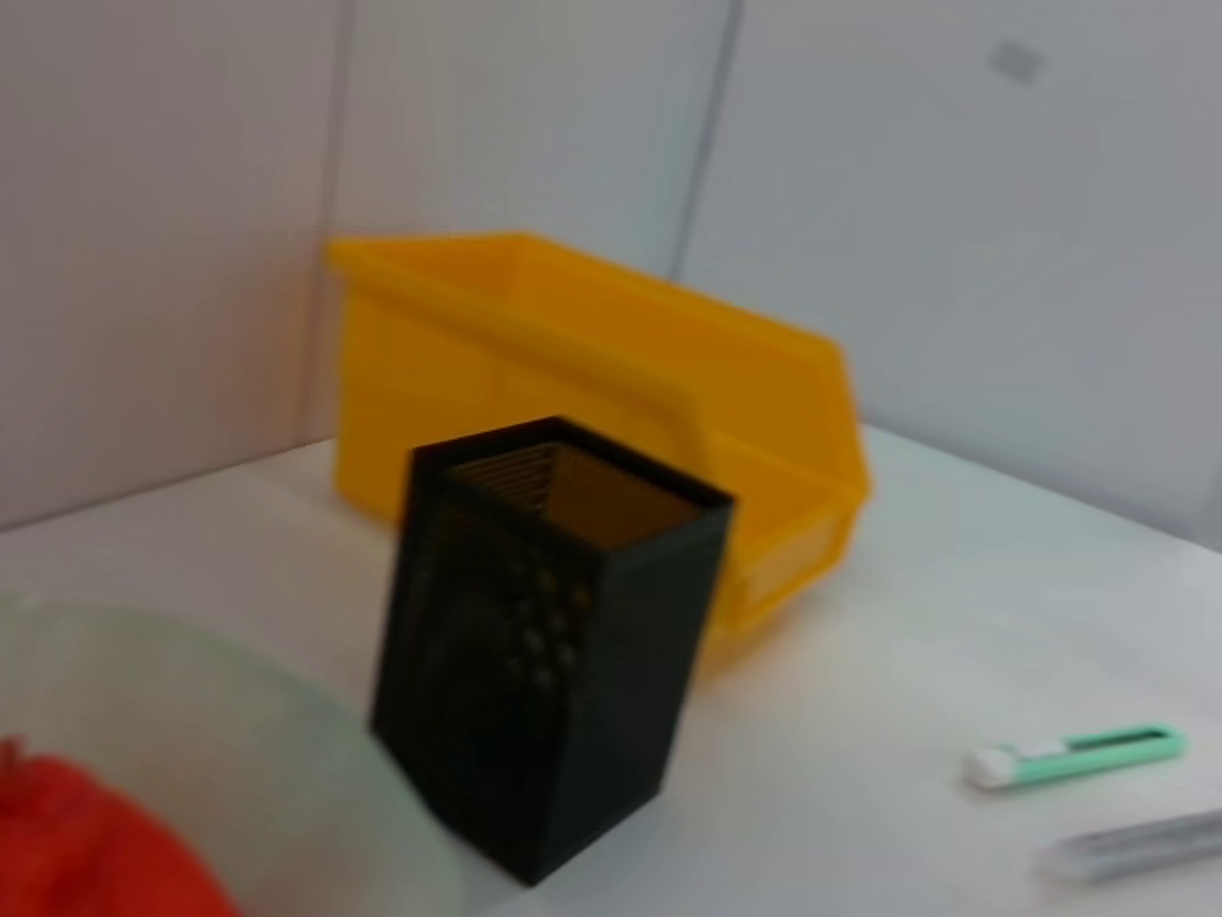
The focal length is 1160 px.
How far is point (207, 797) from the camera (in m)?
0.298
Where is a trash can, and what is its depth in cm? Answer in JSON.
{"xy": [573, 383], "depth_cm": 43.9}
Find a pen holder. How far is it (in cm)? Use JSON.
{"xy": [543, 648], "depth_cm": 31.0}
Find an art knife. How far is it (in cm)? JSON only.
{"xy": [1070, 755], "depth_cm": 44.9}
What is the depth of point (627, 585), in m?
0.307
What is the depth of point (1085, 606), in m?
0.617
